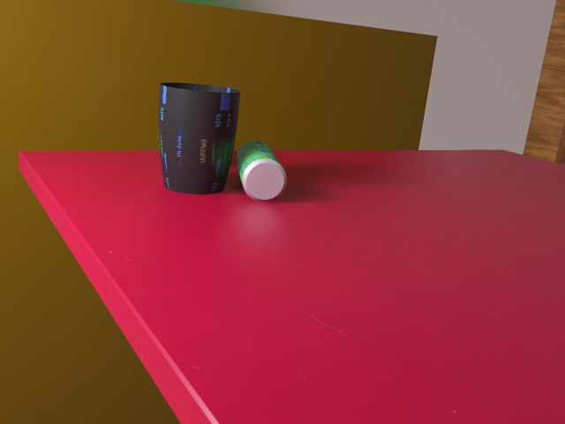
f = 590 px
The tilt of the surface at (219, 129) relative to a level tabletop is 87 degrees.
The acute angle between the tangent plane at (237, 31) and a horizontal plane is 90 degrees.
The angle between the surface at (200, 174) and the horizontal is 81 degrees.
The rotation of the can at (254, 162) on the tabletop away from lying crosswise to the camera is 82 degrees.
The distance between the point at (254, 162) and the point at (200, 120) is 3 in.
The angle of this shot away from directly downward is 74 degrees.
